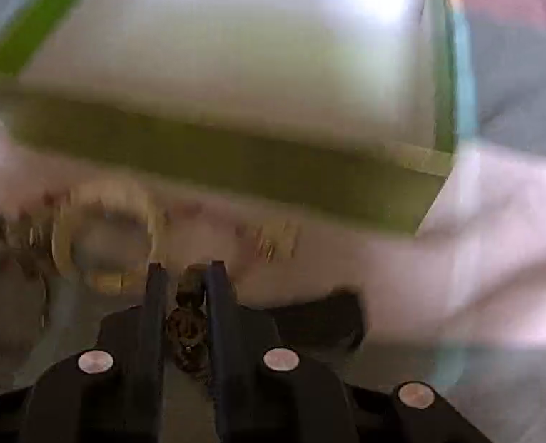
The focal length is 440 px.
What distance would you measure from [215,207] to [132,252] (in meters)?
0.05

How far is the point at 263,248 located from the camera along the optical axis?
23.9 centimetres

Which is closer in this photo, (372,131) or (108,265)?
(108,265)

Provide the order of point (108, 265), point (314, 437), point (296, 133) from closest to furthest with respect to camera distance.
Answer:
point (314, 437) < point (296, 133) < point (108, 265)

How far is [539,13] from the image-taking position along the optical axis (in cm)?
33.3

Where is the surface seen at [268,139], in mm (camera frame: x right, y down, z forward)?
(-2, -37, 196)

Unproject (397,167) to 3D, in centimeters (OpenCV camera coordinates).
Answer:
(5.6, -2.3, 18.9)

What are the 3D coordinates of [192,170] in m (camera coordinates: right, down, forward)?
(-0.044, -0.028, 0.239)

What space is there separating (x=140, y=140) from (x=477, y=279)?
0.20 m

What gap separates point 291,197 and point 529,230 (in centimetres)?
15.4

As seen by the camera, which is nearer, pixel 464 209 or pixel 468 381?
pixel 468 381

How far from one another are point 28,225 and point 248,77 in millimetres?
181

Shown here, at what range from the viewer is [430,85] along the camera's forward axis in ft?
0.85

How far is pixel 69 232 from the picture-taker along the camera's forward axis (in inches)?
9.55

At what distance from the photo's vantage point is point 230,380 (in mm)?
81

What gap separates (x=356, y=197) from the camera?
0.724 ft

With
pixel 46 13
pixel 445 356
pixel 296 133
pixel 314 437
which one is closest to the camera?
pixel 314 437

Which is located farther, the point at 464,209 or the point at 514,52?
the point at 514,52

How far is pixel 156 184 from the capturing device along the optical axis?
0.26 metres

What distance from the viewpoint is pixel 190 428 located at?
0.20 m

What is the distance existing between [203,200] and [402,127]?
137 millimetres

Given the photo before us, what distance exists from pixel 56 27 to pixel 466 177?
12.13 inches

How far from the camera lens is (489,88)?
292 mm
